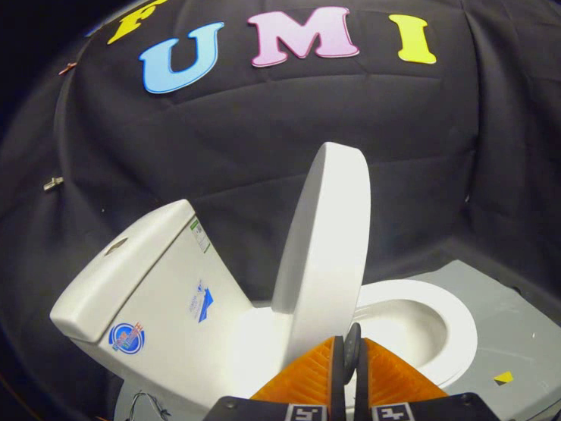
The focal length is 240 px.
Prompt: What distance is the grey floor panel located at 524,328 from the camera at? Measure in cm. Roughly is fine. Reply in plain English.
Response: The grey floor panel located at 524,328 is at a depth of 49 cm.

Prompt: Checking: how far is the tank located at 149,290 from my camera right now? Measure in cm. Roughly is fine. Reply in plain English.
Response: From where the picture was taken, the tank located at 149,290 is about 29 cm away.

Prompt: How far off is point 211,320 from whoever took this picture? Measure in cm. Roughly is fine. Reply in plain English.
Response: The camera sees point 211,320 at a depth of 39 cm.

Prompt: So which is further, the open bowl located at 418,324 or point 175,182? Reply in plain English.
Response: Comparing how far the open bowl located at 418,324 and point 175,182 are from the camera, the farther is point 175,182.

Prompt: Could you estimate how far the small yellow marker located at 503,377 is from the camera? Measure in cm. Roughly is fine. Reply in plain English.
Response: The estimated depth of the small yellow marker located at 503,377 from the camera is 35 cm.

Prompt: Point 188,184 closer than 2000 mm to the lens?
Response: yes

